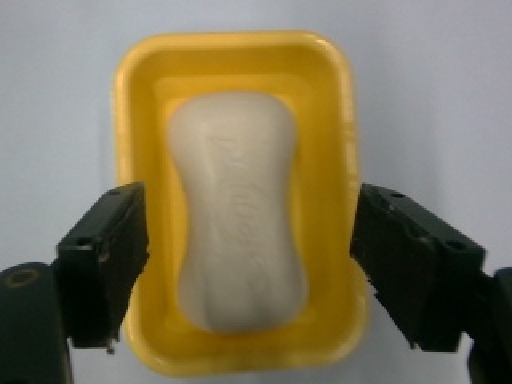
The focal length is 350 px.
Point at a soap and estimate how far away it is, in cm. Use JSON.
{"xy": [242, 279], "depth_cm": 12.4}
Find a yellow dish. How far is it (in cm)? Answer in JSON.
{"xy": [287, 64], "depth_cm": 14.4}
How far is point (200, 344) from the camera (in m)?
0.13
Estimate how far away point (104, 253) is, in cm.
6.9
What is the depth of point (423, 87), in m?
0.17
